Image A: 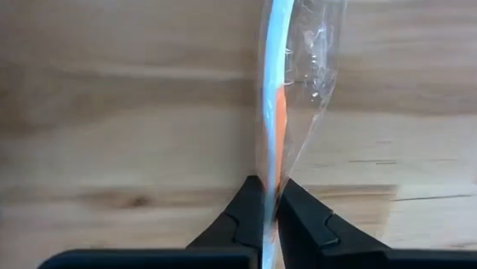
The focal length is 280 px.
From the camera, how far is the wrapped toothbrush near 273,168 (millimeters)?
around 93 millimetres

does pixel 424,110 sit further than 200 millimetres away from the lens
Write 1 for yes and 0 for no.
0

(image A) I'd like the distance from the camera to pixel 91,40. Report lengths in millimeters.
around 81 millimetres

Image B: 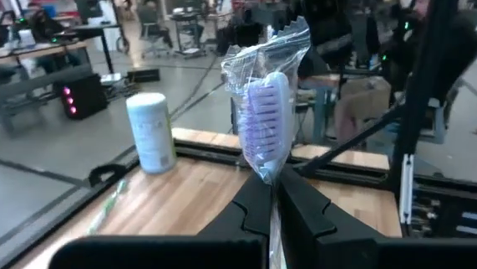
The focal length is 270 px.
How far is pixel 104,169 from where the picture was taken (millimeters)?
around 783 millimetres

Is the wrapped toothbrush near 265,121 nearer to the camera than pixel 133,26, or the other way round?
the wrapped toothbrush near 265,121

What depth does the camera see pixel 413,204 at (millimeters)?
around 678 millimetres

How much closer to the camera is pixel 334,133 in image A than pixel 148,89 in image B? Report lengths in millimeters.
4480 millimetres

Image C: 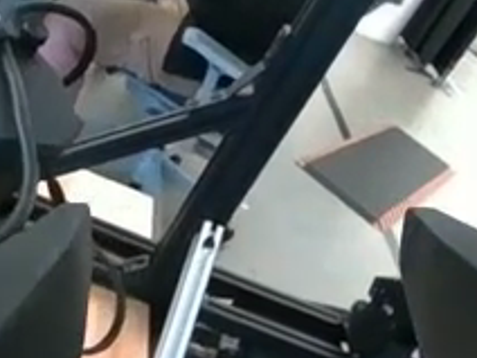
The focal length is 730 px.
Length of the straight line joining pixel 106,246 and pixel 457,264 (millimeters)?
around 667 millimetres

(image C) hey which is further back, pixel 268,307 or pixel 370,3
pixel 268,307

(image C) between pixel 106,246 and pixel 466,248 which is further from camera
pixel 106,246

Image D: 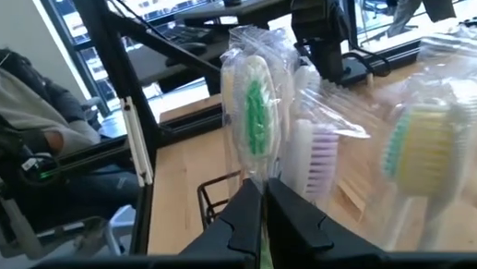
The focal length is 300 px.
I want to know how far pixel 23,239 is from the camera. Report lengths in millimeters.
around 1049 millimetres

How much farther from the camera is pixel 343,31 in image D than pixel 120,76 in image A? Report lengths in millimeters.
445 millimetres

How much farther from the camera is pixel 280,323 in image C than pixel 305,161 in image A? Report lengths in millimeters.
685 millimetres

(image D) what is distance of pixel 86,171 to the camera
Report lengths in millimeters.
around 537 millimetres

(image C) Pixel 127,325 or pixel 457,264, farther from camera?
pixel 127,325

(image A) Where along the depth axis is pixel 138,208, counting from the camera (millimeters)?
around 106 millimetres

